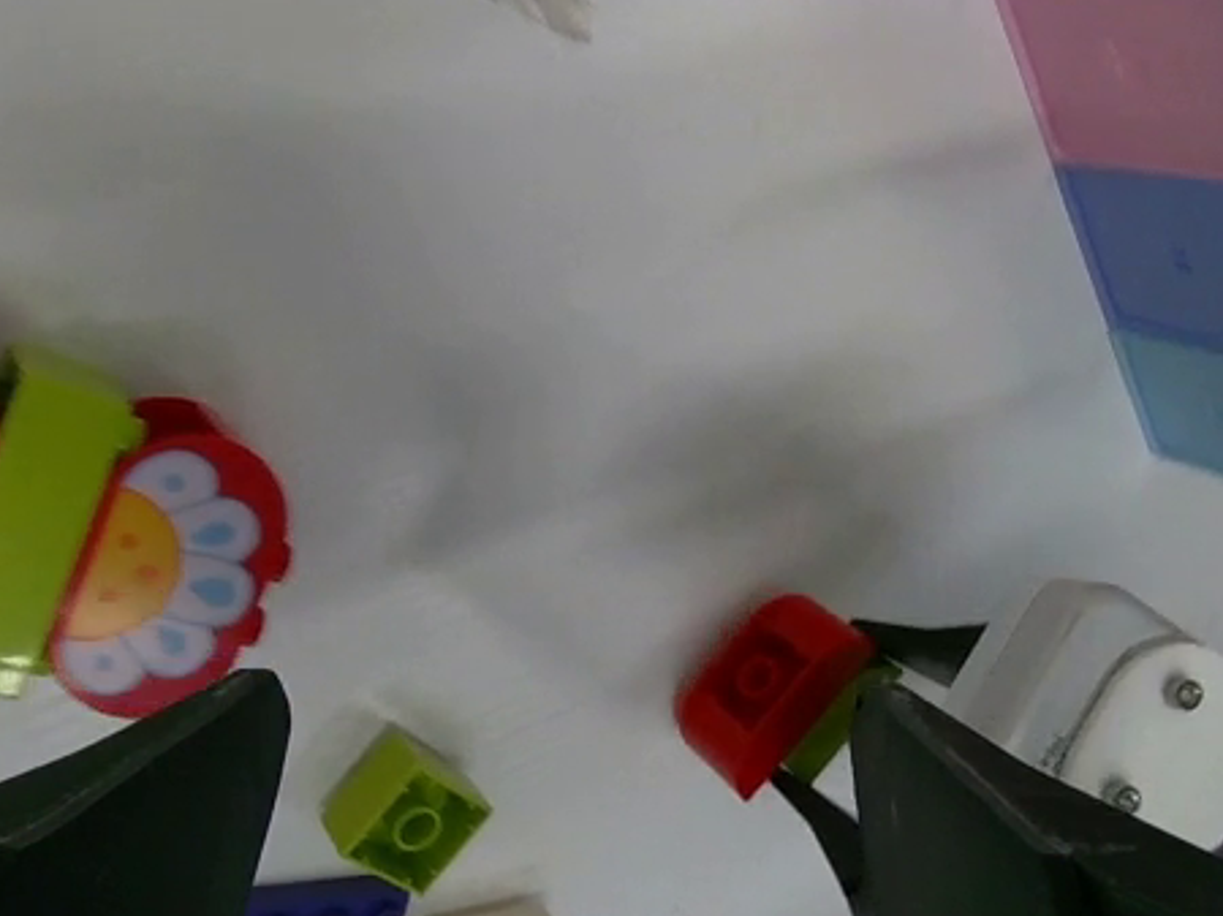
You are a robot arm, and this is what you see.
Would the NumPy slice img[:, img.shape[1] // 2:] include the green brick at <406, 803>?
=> No
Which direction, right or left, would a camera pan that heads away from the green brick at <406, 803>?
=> Right
